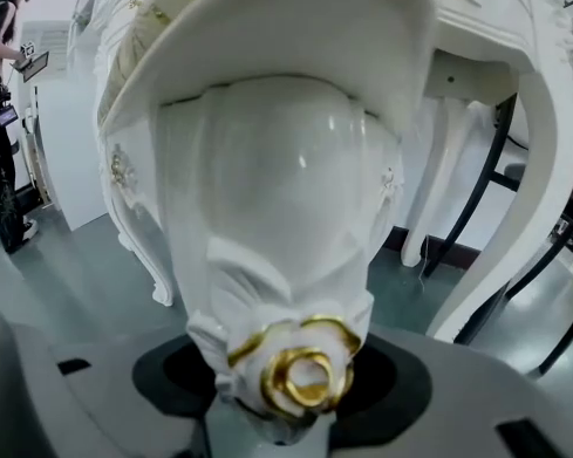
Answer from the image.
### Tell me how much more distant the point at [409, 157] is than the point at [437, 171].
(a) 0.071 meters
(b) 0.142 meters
a

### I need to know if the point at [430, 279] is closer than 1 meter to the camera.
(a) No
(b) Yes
b

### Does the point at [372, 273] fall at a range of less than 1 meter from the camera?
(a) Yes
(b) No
a

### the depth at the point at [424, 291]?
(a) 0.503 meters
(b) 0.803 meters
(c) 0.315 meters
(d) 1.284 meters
a

